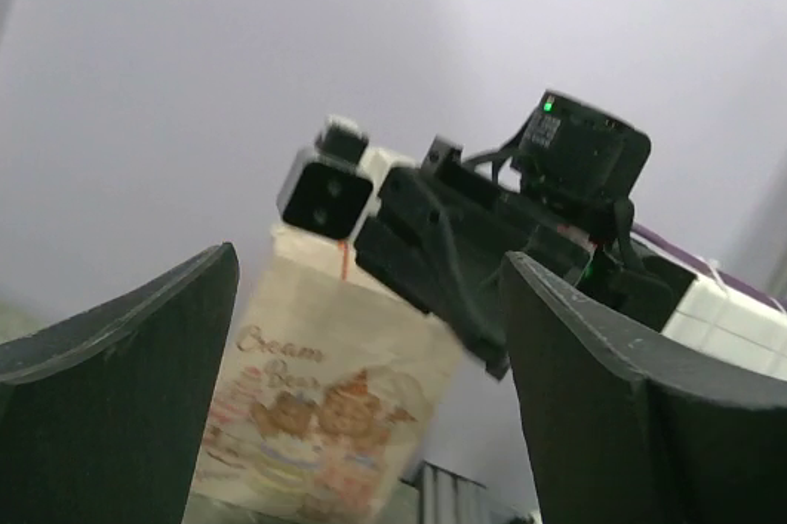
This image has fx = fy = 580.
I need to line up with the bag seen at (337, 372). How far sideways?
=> Left: 5 centimeters
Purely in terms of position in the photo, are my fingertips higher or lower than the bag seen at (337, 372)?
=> Higher
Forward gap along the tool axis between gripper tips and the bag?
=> 14 centimeters
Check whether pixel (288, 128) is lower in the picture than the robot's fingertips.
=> No
